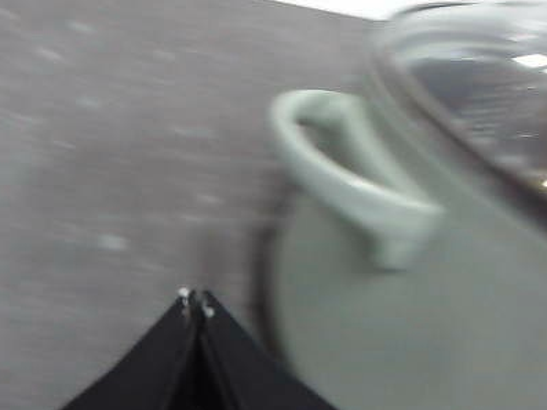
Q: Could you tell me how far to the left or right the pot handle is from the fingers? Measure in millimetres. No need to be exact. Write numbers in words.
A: fifty-four millimetres right
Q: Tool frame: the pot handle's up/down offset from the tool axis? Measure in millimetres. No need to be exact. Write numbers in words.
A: three millimetres up
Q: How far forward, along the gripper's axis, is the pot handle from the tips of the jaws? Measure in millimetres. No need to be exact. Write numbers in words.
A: fifty-seven millimetres
